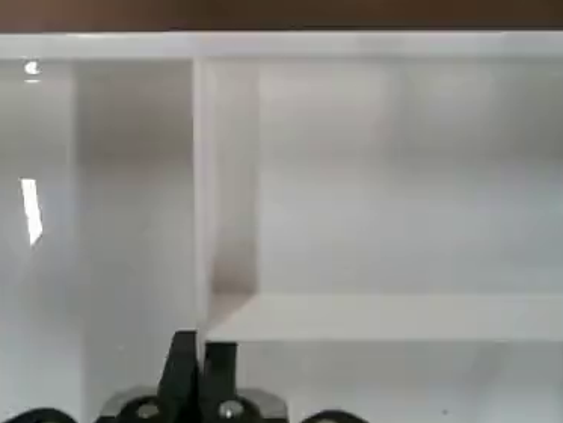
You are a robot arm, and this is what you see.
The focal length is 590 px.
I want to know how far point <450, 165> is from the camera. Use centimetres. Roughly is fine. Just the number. 17
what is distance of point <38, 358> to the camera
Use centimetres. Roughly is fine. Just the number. 17
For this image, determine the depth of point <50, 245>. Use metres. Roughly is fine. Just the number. 0.17
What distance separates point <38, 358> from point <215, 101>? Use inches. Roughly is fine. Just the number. 4
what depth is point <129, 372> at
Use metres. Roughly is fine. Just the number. 0.18
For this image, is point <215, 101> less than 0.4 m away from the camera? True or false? true
